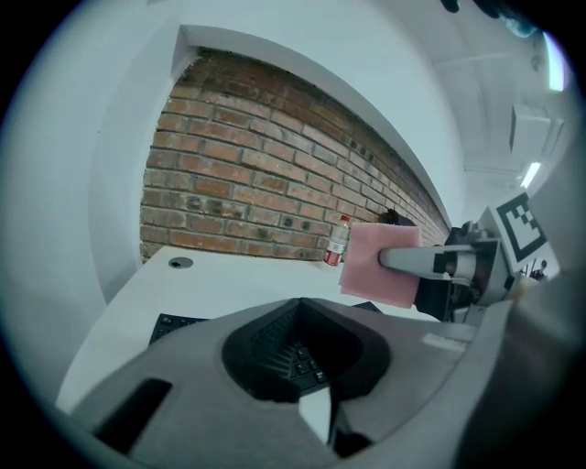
Operator: Check whether the distance from the camera to the cloth at (375, 270) exceeds 0.07 m. Reply YES or NO.
Robot: YES.
Operator: I'm wondering how far the spot at pixel (347, 328) is from the cloth at (375, 270). [metres]
Robot: 0.119
Operator: How distant is the spot at pixel (423, 208) from the spot at pixel (398, 178) (metres)?
Robot: 0.617
